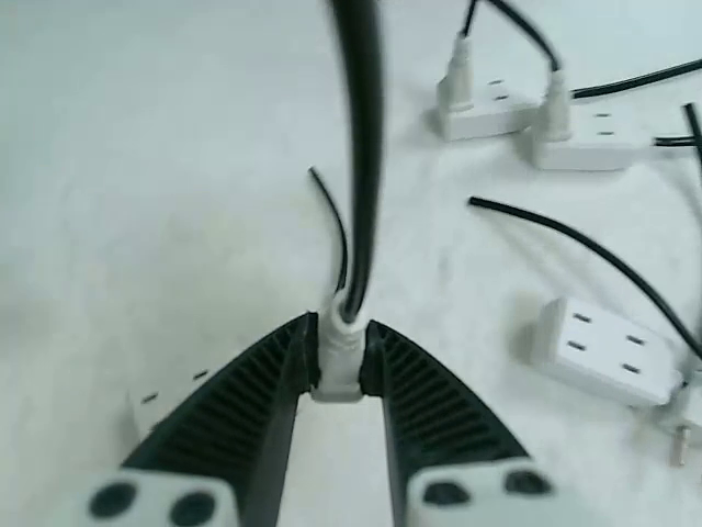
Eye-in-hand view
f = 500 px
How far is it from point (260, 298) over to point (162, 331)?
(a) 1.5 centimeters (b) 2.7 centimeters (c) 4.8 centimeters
c
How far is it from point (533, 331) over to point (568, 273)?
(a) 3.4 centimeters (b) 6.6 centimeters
a
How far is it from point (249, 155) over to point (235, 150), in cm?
0.9 centimeters.
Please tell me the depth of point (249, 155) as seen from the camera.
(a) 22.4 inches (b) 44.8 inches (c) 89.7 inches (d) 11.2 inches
d
